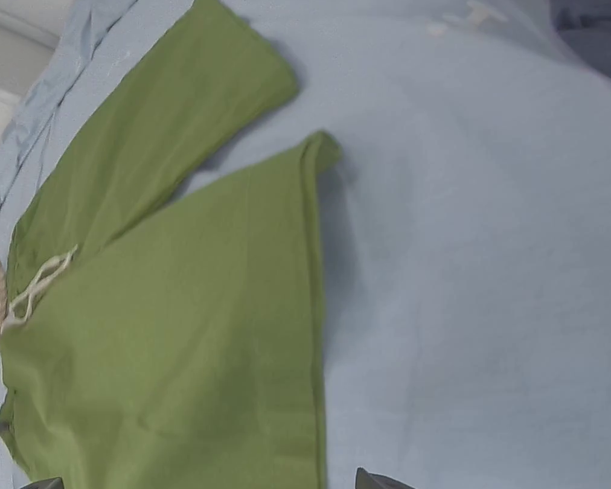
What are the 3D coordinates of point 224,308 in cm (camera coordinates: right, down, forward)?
(-3.2, 2.5, 12.1)

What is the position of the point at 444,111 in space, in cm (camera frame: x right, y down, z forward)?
(6.5, -6.2, 14.6)

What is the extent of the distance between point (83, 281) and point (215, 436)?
0.158m

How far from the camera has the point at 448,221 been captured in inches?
5.11

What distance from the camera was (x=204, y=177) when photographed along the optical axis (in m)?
0.208

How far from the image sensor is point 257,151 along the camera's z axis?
0.632 ft

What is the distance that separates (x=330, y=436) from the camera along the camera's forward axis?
0.386ft

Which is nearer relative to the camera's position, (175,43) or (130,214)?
(130,214)

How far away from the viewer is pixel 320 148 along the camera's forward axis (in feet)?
0.438

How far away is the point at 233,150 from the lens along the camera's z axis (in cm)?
20.3

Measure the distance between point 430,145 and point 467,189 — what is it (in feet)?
0.086

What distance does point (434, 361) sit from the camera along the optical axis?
11.3 centimetres

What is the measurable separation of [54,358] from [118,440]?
0.451ft

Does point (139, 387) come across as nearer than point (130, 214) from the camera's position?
Yes

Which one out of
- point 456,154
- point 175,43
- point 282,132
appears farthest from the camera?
point 175,43

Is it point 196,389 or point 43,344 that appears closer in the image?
point 196,389

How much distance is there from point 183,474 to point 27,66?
1791mm

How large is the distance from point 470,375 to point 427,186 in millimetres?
76

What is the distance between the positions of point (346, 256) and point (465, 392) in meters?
0.073

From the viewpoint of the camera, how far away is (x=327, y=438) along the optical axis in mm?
117

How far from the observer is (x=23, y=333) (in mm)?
255

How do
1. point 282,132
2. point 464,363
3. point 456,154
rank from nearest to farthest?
point 464,363 < point 456,154 < point 282,132

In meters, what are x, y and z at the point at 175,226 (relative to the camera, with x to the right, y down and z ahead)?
(-0.063, -0.011, 0.149)
